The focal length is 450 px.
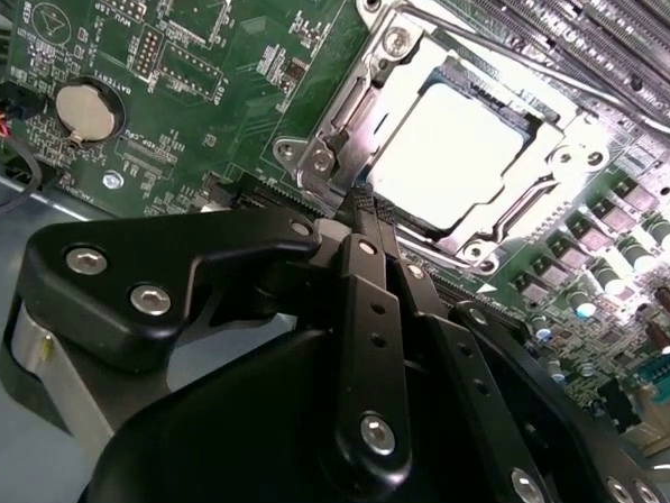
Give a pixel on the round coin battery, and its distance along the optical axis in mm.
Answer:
[90,109], 149 mm

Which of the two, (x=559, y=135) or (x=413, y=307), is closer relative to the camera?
(x=413, y=307)

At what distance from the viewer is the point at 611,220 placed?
16.3 cm

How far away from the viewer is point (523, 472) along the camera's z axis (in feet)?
0.22

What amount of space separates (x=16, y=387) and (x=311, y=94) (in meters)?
0.12

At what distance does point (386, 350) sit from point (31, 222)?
0.15m

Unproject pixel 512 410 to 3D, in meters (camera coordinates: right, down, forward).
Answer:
(0.039, 0.035, 0.099)

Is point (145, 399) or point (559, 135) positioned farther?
point (559, 135)

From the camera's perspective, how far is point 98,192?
0.573 ft

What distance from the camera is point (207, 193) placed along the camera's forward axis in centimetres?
17.2

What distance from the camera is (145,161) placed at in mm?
166

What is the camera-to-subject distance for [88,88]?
145 millimetres

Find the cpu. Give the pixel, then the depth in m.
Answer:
[449, 154], 0.150 m

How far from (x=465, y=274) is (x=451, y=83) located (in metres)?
0.08

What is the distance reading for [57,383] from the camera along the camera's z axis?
71 mm

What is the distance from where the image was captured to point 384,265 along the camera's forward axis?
11.6 centimetres

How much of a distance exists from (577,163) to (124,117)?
160mm

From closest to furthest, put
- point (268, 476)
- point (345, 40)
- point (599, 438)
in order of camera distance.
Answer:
point (268, 476), point (599, 438), point (345, 40)

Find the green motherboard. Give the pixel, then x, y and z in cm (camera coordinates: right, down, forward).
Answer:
(231, 60), at (-3.4, -6.3, 14.4)

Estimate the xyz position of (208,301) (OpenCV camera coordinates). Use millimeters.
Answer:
(-27, 11, 95)
